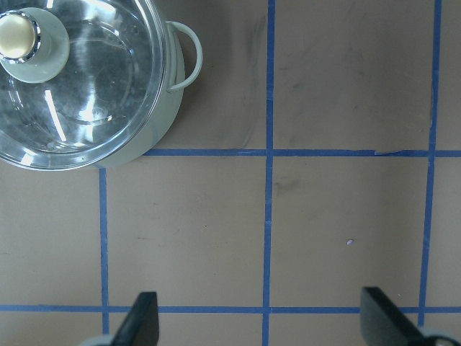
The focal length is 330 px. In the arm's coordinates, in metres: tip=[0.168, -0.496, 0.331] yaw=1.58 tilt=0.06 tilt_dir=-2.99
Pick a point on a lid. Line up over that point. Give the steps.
Lid: at (82, 73)
Going straight down, the gripper lands at: (243, 204)
Offset right in the picture: about -0.174 m
Offset up in the picture: about 0.163 m
Picture right, in the arm's axes = (cos(yaw), sin(yaw)) = (cos(1.58), sin(1.58)) = (-0.009, 1.000)
Picture up, in the arm's axes = (-sin(yaw), cos(yaw)) = (-1.000, -0.009)
Move = offset right * picture right + offset up * picture up = -0.174 * (-0.009, 1.000) + 0.163 * (-1.000, -0.009) = (-0.161, -0.175) m
Target = tip + move = (0.168, -0.496) + (-0.161, -0.175) = (0.007, -0.671) m
Length of the move = sqrt((-0.161)^2 + (-0.175)^2) = 0.238 m
Lined up already (within 0.02 m)? 0.238 >= 0.02, so no
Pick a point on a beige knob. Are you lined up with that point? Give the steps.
Beige knob: at (18, 37)
Going straight down, the gripper lands at: (243, 204)
Offset right in the picture: about -0.195 m
Offset up in the picture: about 0.176 m
Picture right, in the arm's axes = (cos(yaw), sin(yaw)) = (cos(1.58), sin(1.58)) = (-0.009, 1.000)
Picture up, in the arm's axes = (-sin(yaw), cos(yaw)) = (-1.000, -0.009)
Move = offset right * picture right + offset up * picture up = -0.195 * (-0.009, 1.000) + 0.176 * (-1.000, -0.009) = (-0.174, -0.197) m
Target = tip + move = (0.168, -0.496) + (-0.174, -0.197) = (-0.006, -0.693) m
Length of the move = sqrt((-0.174)^2 + (-0.197)^2) = 0.263 m
Lined up (within 0.02 m)? 0.263 >= 0.02, so no
